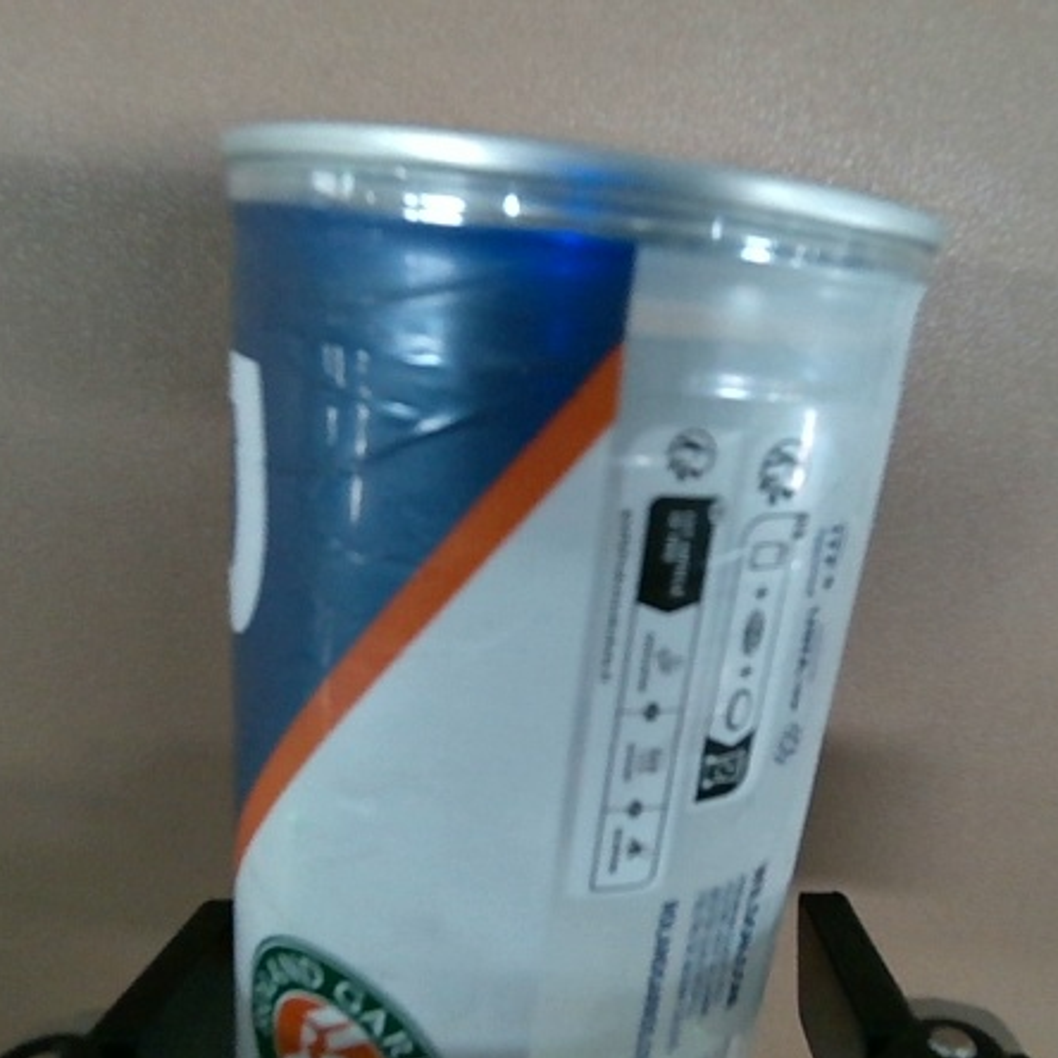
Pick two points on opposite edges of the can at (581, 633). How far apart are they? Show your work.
Real size ≈ 7.2 cm
Edges: (234, 633), (844, 633)
Size in pixels = 844 - 234 = 610 px
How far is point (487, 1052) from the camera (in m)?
0.101
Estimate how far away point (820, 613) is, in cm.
10.8
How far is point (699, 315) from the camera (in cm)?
8.4
